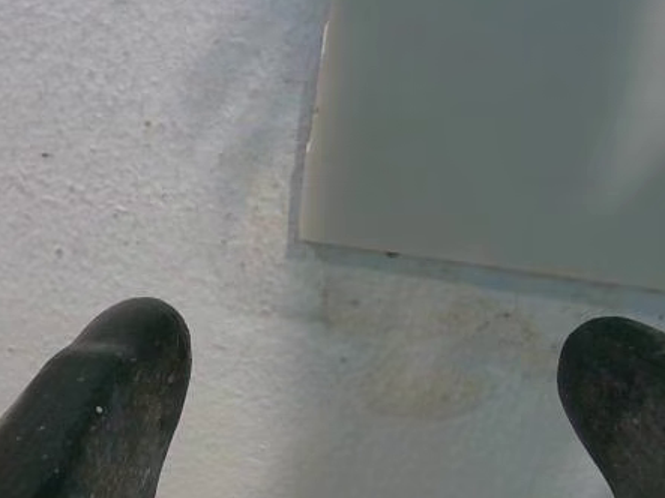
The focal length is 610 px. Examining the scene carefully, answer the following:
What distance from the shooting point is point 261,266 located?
16.4 centimetres

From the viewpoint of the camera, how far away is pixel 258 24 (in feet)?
0.459

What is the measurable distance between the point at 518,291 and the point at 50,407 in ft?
0.413

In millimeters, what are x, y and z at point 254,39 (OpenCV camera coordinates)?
(-18, -48, 141)

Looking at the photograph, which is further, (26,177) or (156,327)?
(26,177)

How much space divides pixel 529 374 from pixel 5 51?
0.161 meters

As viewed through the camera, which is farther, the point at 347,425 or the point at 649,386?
the point at 347,425

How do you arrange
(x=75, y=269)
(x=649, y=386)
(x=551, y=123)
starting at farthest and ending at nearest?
1. (x=75, y=269)
2. (x=551, y=123)
3. (x=649, y=386)

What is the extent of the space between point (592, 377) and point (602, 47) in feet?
0.261

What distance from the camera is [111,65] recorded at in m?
0.146

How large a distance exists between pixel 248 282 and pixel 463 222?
60 millimetres

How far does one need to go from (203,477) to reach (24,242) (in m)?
0.094

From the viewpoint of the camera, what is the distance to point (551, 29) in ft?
0.438

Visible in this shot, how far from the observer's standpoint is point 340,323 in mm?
170

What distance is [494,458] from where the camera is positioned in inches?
7.29

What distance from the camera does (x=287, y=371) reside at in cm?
17.8

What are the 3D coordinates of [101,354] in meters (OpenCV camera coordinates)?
(-0.029, 0.013, 0.075)

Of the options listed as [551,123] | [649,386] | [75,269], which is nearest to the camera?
[649,386]

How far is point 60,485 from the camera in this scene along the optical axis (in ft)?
0.189

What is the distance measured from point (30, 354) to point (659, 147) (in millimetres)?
183

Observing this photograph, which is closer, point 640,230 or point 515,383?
point 640,230

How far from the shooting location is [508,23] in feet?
0.439

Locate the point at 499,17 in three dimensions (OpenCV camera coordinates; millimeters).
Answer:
(36, -50, 134)
